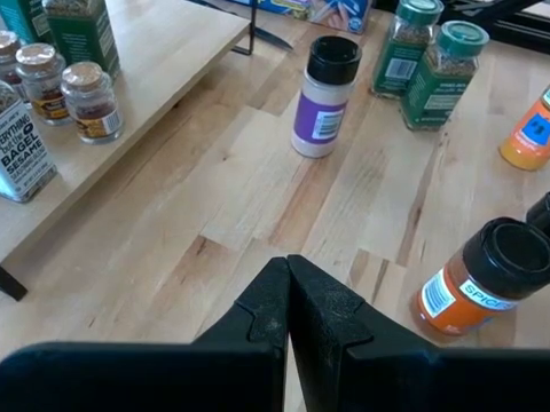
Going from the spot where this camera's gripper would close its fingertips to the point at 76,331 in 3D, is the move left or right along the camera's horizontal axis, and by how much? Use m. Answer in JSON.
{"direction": "left", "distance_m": 0.150}

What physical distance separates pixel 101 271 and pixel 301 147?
228mm

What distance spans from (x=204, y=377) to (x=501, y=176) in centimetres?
45.5

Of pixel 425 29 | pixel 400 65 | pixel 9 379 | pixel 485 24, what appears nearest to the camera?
pixel 9 379

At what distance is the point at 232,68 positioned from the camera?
0.485 meters

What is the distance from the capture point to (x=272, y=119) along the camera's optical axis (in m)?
0.430

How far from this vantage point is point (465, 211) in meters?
0.378

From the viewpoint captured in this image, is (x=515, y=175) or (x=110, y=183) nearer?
(x=110, y=183)

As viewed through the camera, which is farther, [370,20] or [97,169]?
[370,20]

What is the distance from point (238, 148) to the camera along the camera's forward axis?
396mm

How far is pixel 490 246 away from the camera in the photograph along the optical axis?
0.726 ft

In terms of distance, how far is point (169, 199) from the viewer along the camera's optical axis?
0.346 metres

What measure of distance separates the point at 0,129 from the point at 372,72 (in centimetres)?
43.9

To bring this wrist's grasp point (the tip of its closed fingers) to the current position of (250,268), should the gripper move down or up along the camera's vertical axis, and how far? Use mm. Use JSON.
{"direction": "down", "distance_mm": 33}

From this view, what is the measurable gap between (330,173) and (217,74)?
207 mm

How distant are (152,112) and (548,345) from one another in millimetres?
389

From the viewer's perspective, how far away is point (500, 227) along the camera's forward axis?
9.03 inches

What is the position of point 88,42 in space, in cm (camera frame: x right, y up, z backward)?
(-16.7, 14.6, -31.9)

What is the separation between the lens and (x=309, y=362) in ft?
0.262

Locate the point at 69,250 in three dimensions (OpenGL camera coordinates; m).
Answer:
(-0.175, -0.038, -0.302)

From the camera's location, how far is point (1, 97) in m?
0.222

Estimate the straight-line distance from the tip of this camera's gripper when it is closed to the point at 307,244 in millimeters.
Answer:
226

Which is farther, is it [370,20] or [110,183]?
[370,20]

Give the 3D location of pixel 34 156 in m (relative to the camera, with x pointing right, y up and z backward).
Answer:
(-0.179, 0.037, -0.263)

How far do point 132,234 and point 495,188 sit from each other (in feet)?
1.203

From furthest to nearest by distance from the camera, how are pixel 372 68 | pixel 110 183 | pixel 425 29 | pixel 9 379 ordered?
pixel 372 68 → pixel 425 29 → pixel 110 183 → pixel 9 379

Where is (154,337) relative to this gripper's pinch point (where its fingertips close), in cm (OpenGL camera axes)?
(-9.2, -7.8, -16.0)
